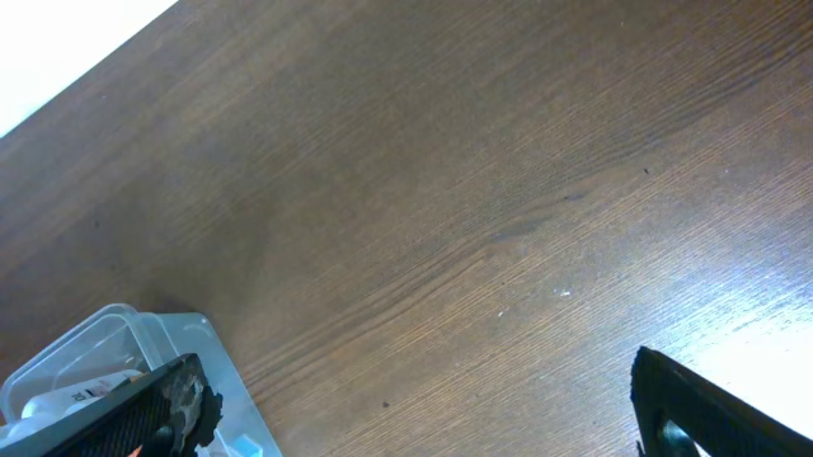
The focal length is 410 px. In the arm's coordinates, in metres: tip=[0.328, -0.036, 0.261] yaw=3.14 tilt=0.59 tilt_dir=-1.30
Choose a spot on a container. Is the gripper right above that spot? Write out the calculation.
Container: at (125, 338)
Spot straight below the gripper: (460, 310)
Gap right in the picture ≈ -0.263 m
Gap up in the picture ≈ -0.022 m
Picture right, in the arm's axes = (cos(yaw), sin(yaw)) = (cos(3.14), sin(3.14)) = (-1.000, 0.002)
Picture up, in the arm's axes = (-sin(yaw), cos(yaw)) = (-0.002, -1.000)
Move = gap right × picture right + gap up × picture up = -0.263 × (-1.000, 0.002) + (-0.022) × (-0.002, -1.000) = (0.263, 0.021) m
Goal = tip + move = (0.328, -0.036) + (0.263, 0.021) = (0.591, -0.015) m
Length of the move = √(0.263² + 0.021²) = 0.264 m
Lined up (within 0.02 m)? 0.264 ≥ 0.02, so no
